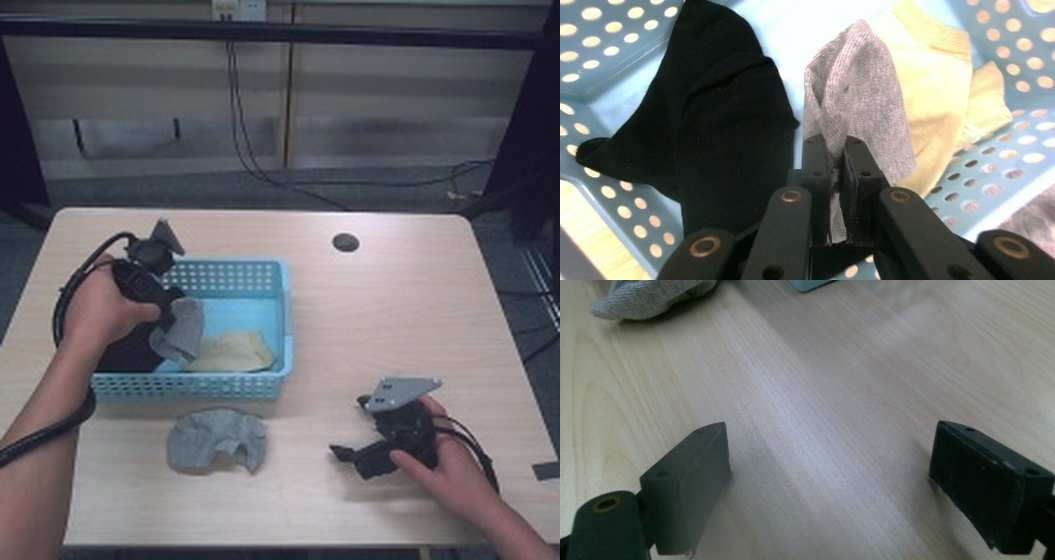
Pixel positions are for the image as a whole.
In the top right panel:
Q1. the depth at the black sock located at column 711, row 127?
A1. The depth is 17.4 cm.

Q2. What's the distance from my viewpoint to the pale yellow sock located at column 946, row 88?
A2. 18.2 cm, roughly.

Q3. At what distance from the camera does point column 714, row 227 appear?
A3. I'd estimate 17.7 cm.

